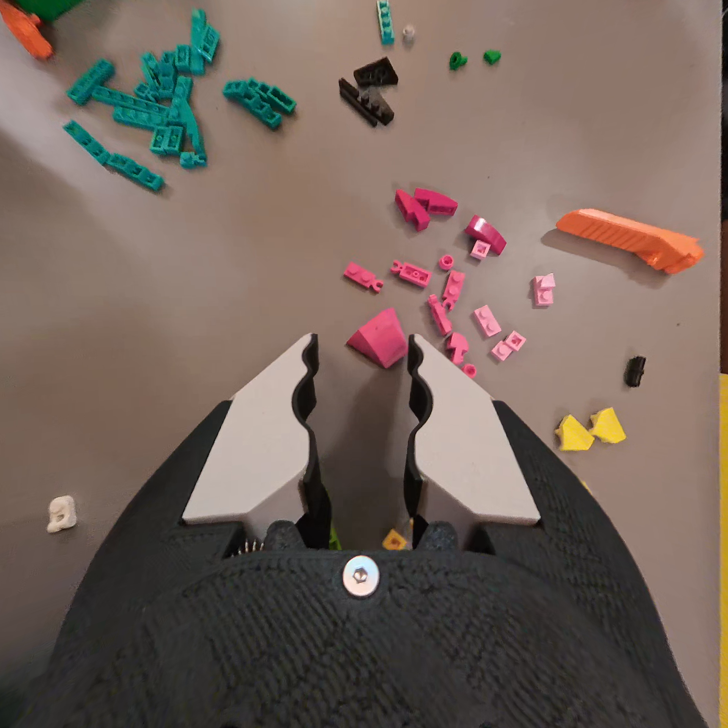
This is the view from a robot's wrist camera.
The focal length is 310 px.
### Check if point (697, 25) is closer to camera than point (634, 425). Write 1 for yes and 0 for no.
0

### Along the viewing direction, how far away is the table located at (236, 256)?
17.0 centimeters

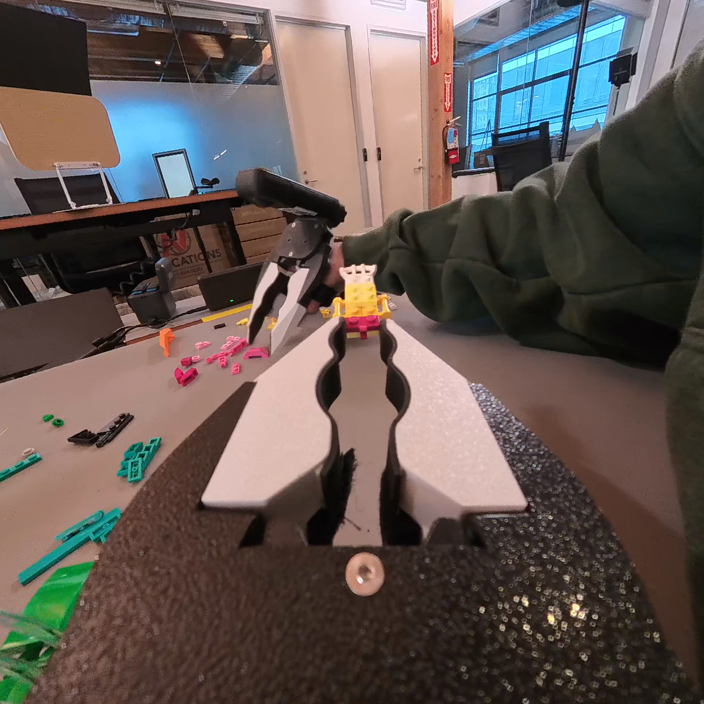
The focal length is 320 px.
### Check if point (72, 89) is closer to camera than the small build located at (360, 302). Write 1 for yes and 0 for no.
0

### Along the viewing direction, how far away is point (8, 34)?
99.4 centimeters

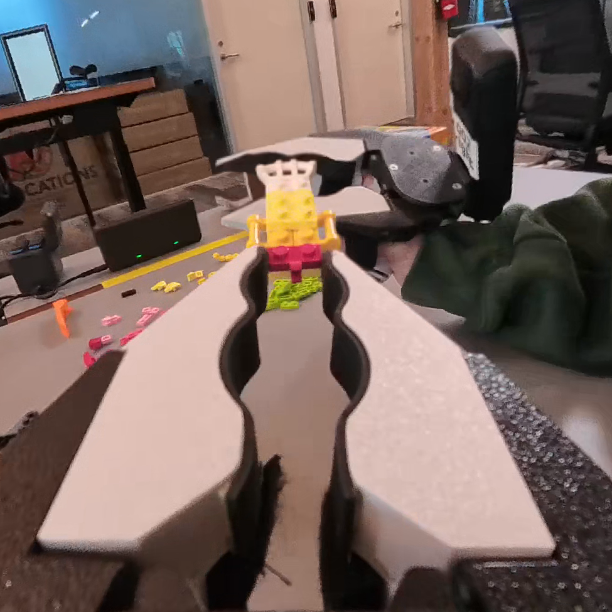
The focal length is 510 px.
### Check if the green sleeve located at (568, 270) is closer to camera than point (146, 127). Write 1 for yes and 0 for no.
1

### Along the viewing direction, how far away is point (288, 112)?
461.9 centimeters

